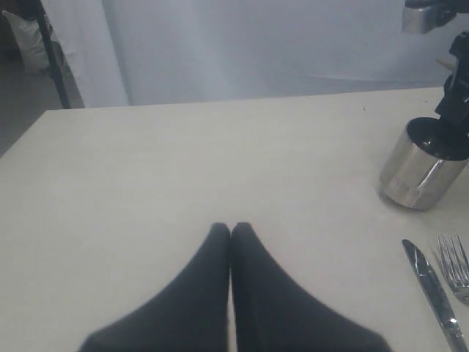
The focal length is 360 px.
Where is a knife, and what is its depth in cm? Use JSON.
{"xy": [432, 287], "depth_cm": 31.1}
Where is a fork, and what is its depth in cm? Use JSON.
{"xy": [453, 259], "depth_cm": 33.7}
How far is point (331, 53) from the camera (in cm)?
85.2
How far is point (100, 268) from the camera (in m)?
0.361
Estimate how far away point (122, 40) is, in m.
0.845
